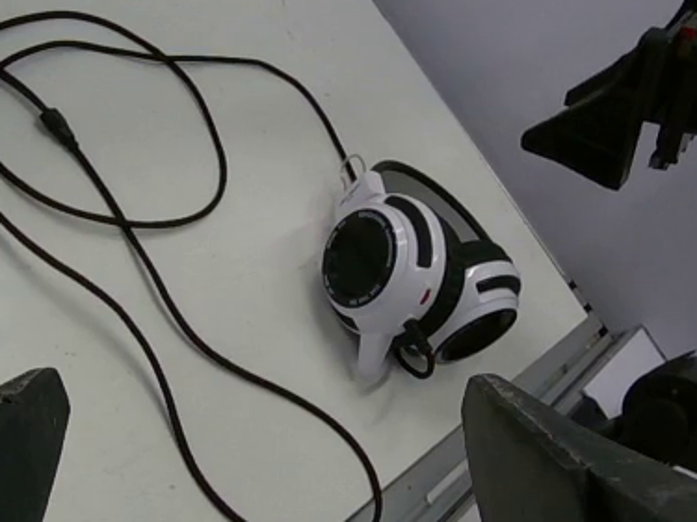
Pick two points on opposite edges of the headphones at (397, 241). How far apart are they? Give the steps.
Real span ~ 14.8 cm
Endpoints: (363, 173), (456, 359)
Span in the image = sqrt((456 - 363)**2 + (359 - 173)**2) = 208 px
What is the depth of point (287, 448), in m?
0.436
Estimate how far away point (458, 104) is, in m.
0.854
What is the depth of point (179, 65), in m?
0.547
